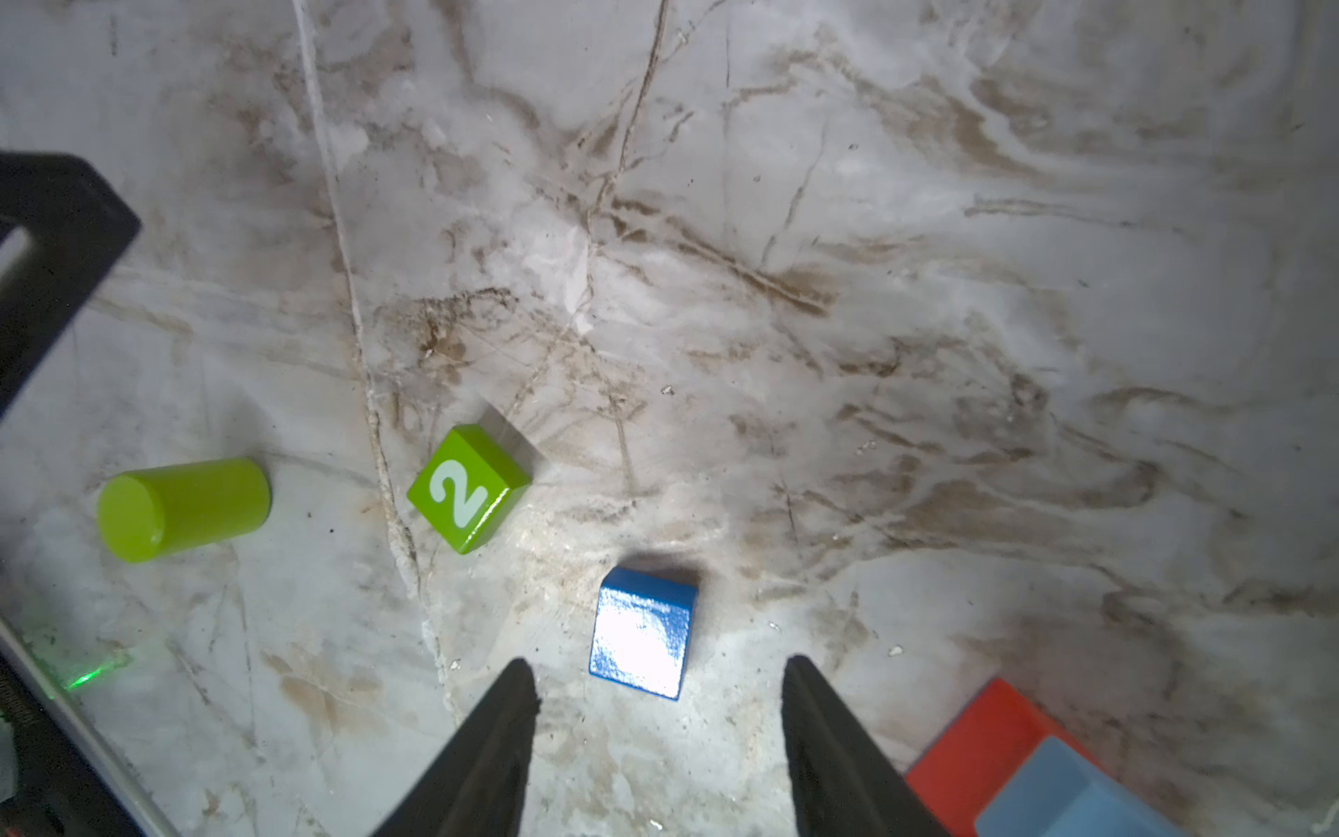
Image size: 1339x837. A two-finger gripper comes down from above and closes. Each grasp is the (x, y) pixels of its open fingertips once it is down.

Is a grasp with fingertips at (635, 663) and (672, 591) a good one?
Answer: No

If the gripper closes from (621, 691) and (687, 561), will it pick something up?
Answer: Yes

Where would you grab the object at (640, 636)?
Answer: [[574, 604], [726, 644]]

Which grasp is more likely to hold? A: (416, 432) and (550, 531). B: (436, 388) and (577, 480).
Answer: A

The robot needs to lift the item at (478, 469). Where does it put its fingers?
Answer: [[428, 435], [529, 538]]

